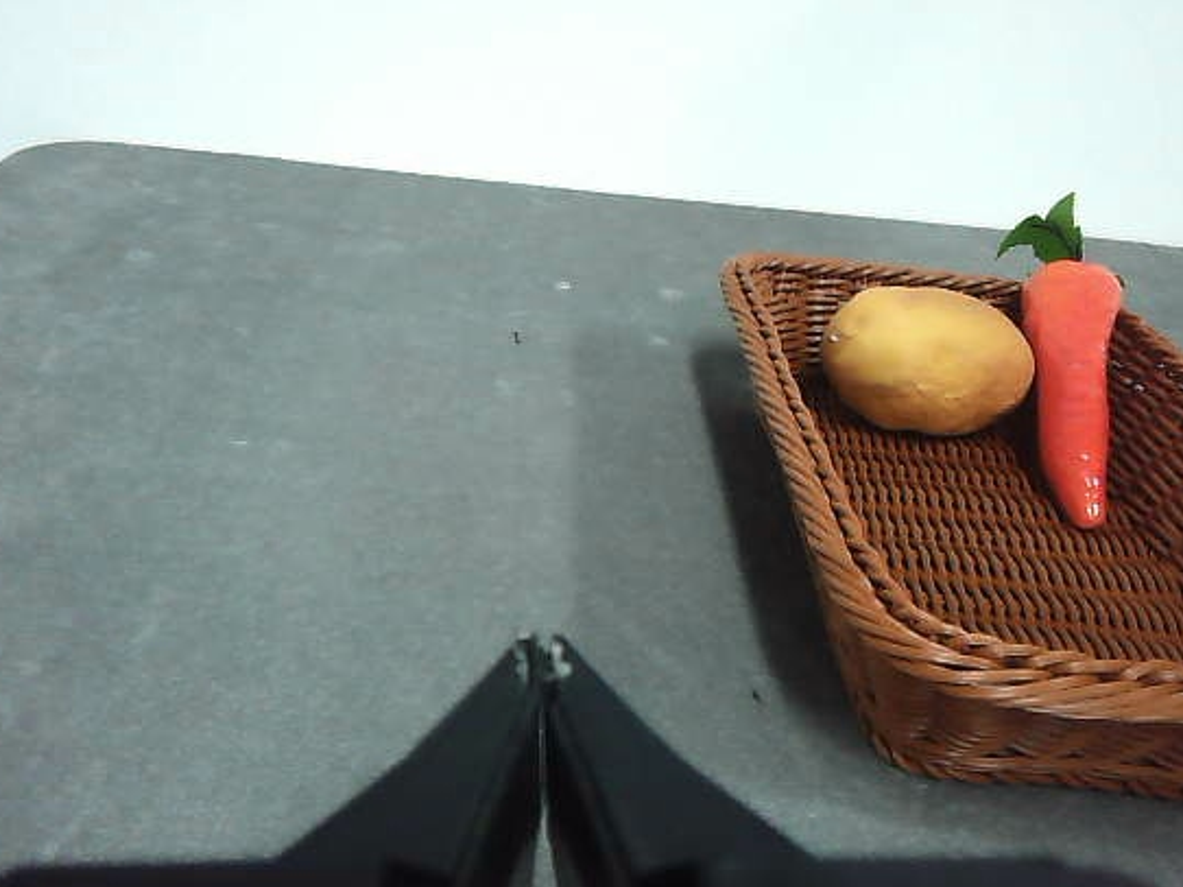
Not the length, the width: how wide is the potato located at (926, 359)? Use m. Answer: 0.085
